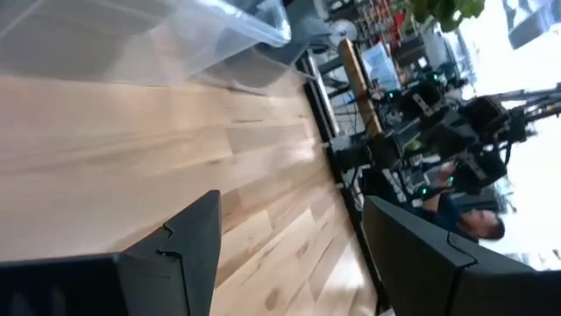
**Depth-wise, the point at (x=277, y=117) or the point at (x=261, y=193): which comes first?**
Looking at the point at (x=277, y=117) and the point at (x=261, y=193), the camera sits closer to the point at (x=261, y=193).

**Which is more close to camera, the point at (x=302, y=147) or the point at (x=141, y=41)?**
Weighing the point at (x=302, y=147) against the point at (x=141, y=41) for camera distance, the nearer is the point at (x=141, y=41).

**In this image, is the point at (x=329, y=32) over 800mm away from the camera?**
no

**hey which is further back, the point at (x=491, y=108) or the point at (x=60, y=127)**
Ranking the point at (x=491, y=108) and the point at (x=60, y=127) by depth, the farther comes out as the point at (x=491, y=108).

